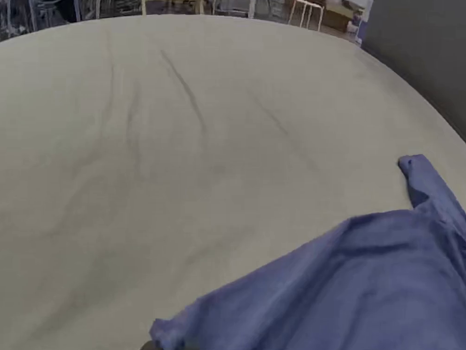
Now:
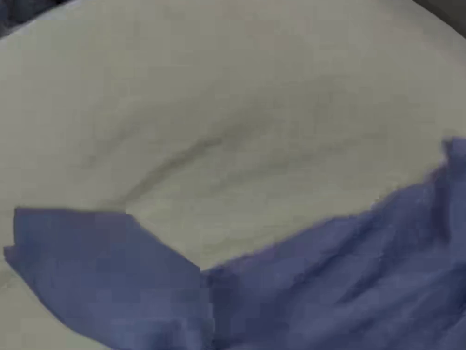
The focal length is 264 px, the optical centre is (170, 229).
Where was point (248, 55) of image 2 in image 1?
[272, 184]
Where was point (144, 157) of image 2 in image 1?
[121, 347]
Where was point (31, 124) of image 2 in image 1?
out of view
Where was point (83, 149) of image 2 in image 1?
[44, 302]
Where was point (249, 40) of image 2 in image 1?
[274, 155]
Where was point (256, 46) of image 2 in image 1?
[282, 169]
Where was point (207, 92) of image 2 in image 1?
[215, 248]
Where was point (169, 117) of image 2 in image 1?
[160, 283]
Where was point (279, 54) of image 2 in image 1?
[308, 190]
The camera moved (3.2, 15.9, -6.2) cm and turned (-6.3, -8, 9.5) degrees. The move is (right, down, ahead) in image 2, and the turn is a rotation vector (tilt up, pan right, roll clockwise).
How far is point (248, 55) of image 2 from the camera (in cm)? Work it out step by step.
Match in image 1: (272, 184)
Lens distortion: too large to triangulate
Depth by eye ≈ 34.1 cm
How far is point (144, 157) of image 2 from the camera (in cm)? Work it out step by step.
Match in image 1: (121, 347)
Lens distortion: too large to triangulate
Depth by eye ≈ 28.3 cm
